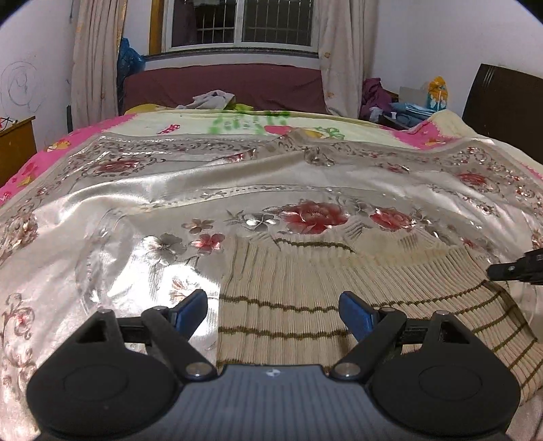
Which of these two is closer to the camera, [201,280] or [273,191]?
[201,280]

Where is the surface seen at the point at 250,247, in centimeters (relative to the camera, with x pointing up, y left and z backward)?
(-1.1, 2.1, -24.2)

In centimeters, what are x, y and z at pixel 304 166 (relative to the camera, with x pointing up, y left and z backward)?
(14.9, -6.8, -52.4)

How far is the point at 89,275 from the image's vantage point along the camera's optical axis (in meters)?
0.21

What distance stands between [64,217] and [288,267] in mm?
328

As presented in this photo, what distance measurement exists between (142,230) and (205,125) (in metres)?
0.62

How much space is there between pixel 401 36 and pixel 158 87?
1.97m

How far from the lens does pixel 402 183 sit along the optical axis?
1.645 ft

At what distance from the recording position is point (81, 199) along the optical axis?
30.3cm

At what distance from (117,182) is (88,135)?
1.812ft

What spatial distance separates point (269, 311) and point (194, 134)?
2.154ft

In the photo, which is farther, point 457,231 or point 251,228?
point 457,231

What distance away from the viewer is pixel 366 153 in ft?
2.12

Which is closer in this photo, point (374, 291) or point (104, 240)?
point (374, 291)

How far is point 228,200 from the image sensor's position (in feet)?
1.22

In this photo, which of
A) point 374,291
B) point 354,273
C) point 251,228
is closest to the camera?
point 374,291

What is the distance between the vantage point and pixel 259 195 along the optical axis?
39.4 centimetres

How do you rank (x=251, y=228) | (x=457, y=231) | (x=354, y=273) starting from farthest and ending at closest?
(x=457, y=231)
(x=251, y=228)
(x=354, y=273)

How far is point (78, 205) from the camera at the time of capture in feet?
0.97

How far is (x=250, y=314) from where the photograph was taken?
7.27 inches

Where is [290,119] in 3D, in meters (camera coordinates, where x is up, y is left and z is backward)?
(0.448, -0.068, -0.904)

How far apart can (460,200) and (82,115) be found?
232.1cm

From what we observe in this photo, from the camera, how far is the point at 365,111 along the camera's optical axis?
5.312 ft
